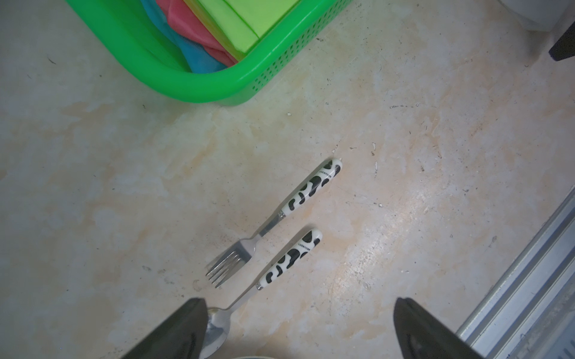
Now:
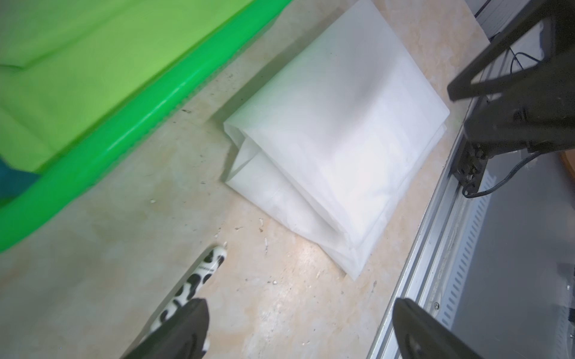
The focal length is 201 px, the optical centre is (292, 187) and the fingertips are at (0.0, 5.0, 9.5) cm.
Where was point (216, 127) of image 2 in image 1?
[342, 54]
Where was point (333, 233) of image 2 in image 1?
[449, 170]
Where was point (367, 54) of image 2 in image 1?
out of view
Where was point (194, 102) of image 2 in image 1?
[326, 31]
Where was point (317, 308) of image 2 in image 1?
[421, 242]
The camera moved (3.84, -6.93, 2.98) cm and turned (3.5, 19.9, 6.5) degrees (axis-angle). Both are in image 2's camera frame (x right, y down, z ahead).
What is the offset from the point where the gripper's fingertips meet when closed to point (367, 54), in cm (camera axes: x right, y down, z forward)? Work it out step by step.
Same point in image 1: out of view, so can't triangulate
Estimated depth ≈ 24.1 cm
Right of the camera ≈ 9.0 cm
Down from the camera ≈ -15.0 cm
Offset = (right, down, depth) − fingertips = (9.0, -15.0, 24.1) − (0.0, 5.0, 9.5) = (9.0, -20.0, 14.6) cm
Between the fingers? no
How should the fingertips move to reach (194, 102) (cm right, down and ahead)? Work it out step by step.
Same point in image 1: (326, 31)
Lens distortion: small, but non-square pixels can throw off triangulation
Estimated depth ≈ 20.4 cm
Right of the camera ≈ -10.0 cm
Down from the camera ≈ -8.1 cm
Offset = (right, down, depth) − fingertips = (-10.0, -8.1, 20.4) − (0.0, 5.0, 9.5) = (-10.0, -13.1, 10.9) cm
Between the fingers? no
